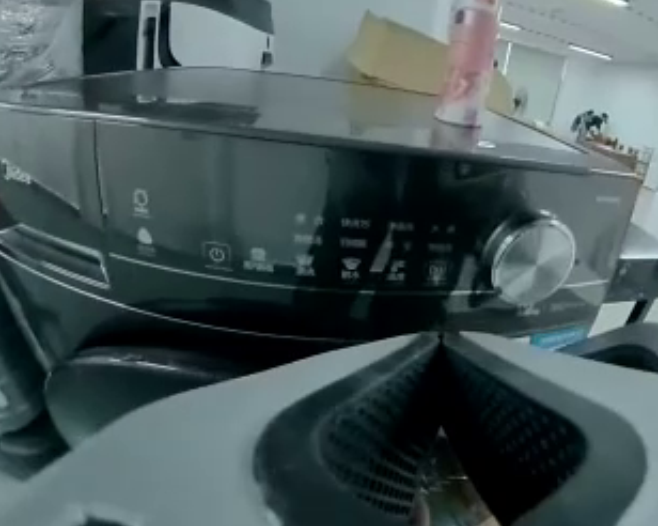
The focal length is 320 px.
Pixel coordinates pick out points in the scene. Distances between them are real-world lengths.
* **distance between the spot at pixel [552, 54] and the spot at pixel [633, 95]:** 1.87 metres
* **Distance (the spot at pixel [411, 253], the spot at pixel [255, 332]):** 0.12 metres
* **real distance the spot at pixel [550, 73] to the spot at pixel [644, 67]:** 1.98 metres
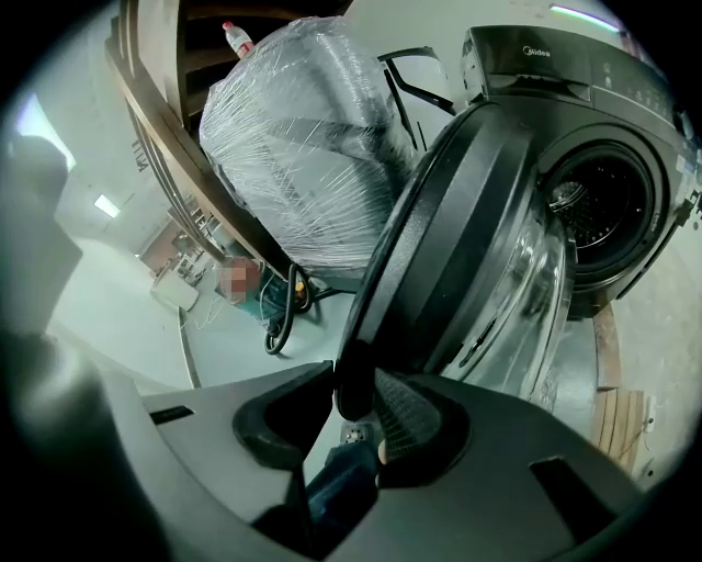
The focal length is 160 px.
* **distance between the spot at pixel [323, 261] and the spot at pixel [308, 145]:** 0.48 metres
* **Distance (the spot at pixel [207, 326], the spot at pixel [366, 143]):** 2.13 metres
* **real distance the spot at pixel [258, 236] to the spot at pixel [275, 315]:** 0.56 metres
